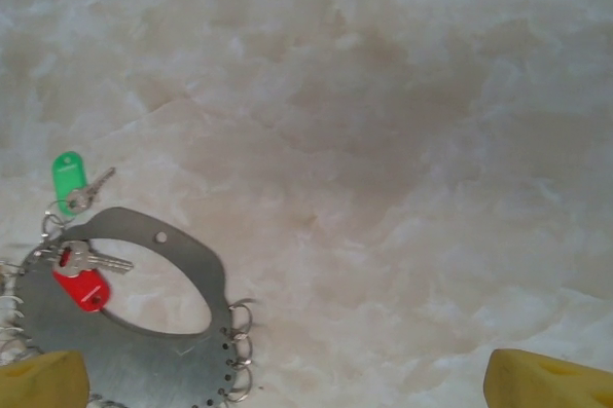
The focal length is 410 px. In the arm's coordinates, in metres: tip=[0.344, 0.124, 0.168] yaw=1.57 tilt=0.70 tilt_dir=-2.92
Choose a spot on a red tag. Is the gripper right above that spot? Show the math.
Red tag: pixel (88, 289)
Where the gripper would land: (331, 334)
Gap right in the image ≈ -0.161 m
Gap up in the image ≈ 0.028 m
Image right, in the arm's axes = (cos(yaw), sin(yaw)) = (cos(1.57), sin(1.57)) = (0.001, 1.000)
Image up, in the arm's axes = (-sin(yaw), cos(yaw)) = (-1.000, 0.001)
Move = gap right * image right + gap up * image up = -0.161 * (0.001, 1.000) + 0.028 * (-1.000, 0.001) = (-0.028, -0.161) m
Target = tip + move = (0.344, 0.124) + (-0.028, -0.161) = (0.316, -0.037) m
Length of the move = sqrt((-0.028)^2 + (-0.161)^2) = 0.163 m
Lined up (within 0.02 m)? 0.163 >= 0.02, so no
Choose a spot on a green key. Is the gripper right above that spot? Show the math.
Green key: pixel (70, 177)
Where the gripper would land: (331, 334)
Gap right in the image ≈ -0.185 m
Gap up in the image ≈ 0.109 m
Image right, in the arm's axes = (cos(yaw), sin(yaw)) = (cos(1.57), sin(1.57)) = (0.001, 1.000)
Image up, in the arm's axes = (-sin(yaw), cos(yaw)) = (-1.000, 0.001)
Move = gap right * image right + gap up * image up = -0.185 * (0.001, 1.000) + 0.109 * (-1.000, 0.001) = (-0.109, -0.185) m
Target = tip + move = (0.344, 0.124) + (-0.109, -0.185) = (0.235, -0.061) m
Length of the move = sqrt((-0.109)^2 + (-0.185)^2) = 0.215 m
Lined up (within 0.02 m)? 0.215 >= 0.02, so no
